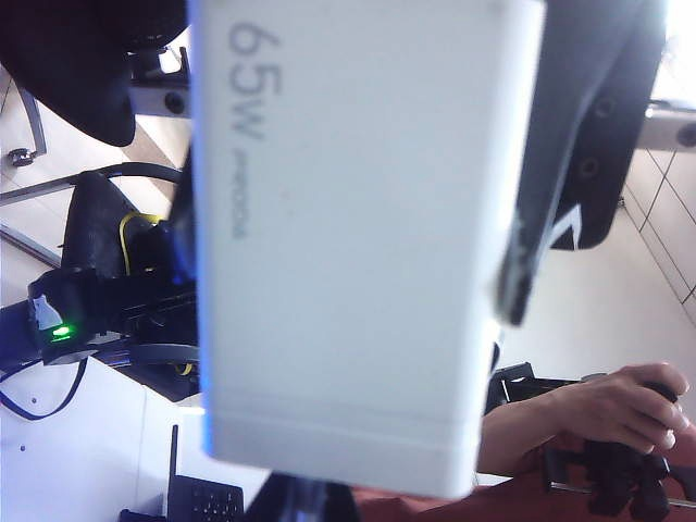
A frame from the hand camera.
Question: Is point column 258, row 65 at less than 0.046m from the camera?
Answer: nope

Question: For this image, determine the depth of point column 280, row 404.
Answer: 0.087m

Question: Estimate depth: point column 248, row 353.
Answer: 0.087m

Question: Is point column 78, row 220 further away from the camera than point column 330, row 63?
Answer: yep

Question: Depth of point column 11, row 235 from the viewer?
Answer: 1.345m

